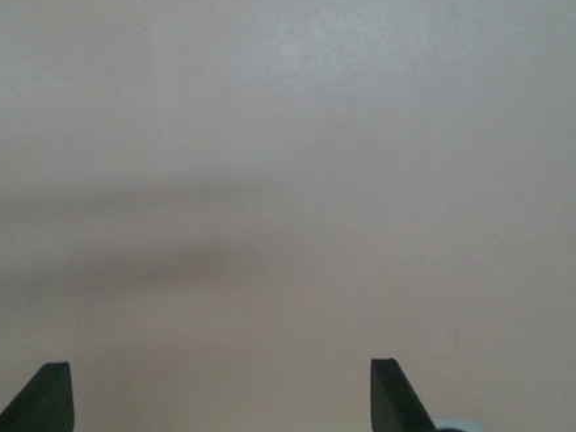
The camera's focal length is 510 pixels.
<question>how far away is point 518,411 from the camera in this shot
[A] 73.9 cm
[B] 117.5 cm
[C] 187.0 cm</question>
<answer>[A]</answer>
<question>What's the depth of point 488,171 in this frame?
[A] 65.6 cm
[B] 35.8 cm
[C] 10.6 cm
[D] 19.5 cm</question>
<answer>[A]</answer>
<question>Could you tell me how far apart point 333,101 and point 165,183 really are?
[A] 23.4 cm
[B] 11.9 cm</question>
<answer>[A]</answer>
